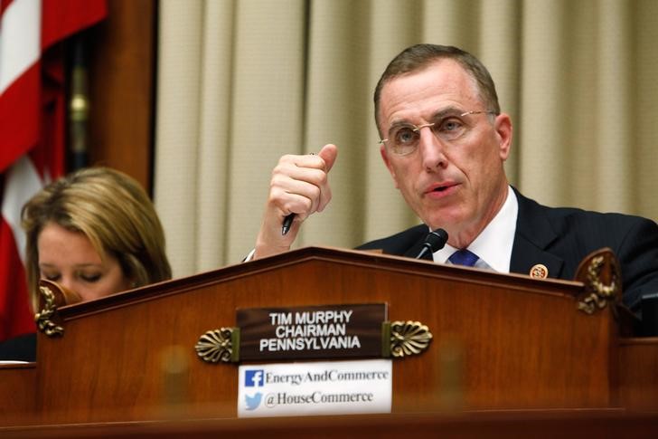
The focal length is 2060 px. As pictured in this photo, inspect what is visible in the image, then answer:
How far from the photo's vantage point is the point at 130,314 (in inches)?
128

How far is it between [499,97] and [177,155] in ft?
3.72

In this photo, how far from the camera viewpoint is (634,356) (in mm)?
2870

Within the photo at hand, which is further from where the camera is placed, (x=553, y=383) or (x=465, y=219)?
(x=465, y=219)

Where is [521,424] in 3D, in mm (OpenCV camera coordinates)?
(196, 209, 2100)

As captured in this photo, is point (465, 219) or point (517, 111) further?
point (517, 111)

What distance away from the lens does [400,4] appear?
6728 millimetres

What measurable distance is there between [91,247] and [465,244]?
1.08 meters

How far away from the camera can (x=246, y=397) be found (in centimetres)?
304

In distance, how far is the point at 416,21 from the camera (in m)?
6.80

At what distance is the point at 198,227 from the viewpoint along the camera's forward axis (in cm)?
674

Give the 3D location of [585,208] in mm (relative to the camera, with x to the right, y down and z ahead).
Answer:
(782, -33, 6286)

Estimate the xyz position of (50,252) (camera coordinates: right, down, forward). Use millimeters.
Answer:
(-762, 91, 5630)

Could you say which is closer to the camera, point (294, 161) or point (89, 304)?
point (89, 304)

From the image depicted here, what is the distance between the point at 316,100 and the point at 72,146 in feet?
3.06

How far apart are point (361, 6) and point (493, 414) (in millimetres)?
4794

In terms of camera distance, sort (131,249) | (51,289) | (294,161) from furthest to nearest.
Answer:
(131,249) > (294,161) > (51,289)

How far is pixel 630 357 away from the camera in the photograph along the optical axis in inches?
113

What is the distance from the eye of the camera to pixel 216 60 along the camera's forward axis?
6834 millimetres

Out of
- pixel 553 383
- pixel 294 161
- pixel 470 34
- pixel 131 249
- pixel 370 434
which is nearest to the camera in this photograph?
pixel 370 434

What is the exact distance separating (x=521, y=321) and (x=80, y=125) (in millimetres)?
4296

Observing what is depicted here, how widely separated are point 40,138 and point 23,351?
5.04 feet

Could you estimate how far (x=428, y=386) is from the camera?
9.64 feet
